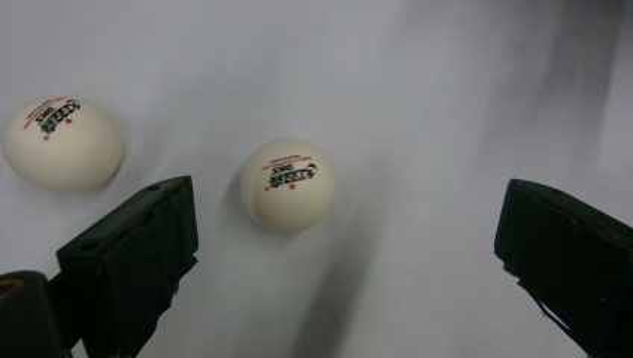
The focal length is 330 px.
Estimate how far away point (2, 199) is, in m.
0.145
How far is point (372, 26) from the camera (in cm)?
18.8
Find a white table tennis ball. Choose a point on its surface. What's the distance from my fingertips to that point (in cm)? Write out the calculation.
Where the fingertips would meet: pixel (344, 200), depth ≈ 11.4 cm
White table tennis ball: pixel (61, 139), depth ≈ 11.9 cm
Ahead = object depth − fingertip depth = 11.9 − 11.4 = 0.5 cm
Right of the fingertips ≈ -10.4 cm
Down from the fingertips ≈ -2.2 cm
Distance = √(ahead² + right² + down²) = √(0.5² + (-10.4)² + (-2.2)²) = 10.6 cm
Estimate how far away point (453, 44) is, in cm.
19.1
